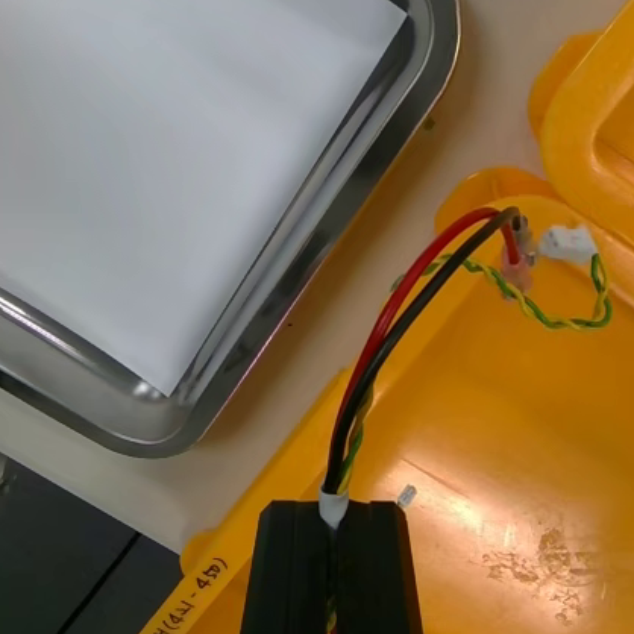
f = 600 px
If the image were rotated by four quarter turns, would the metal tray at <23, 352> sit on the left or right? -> left
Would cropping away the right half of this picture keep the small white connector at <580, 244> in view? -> no
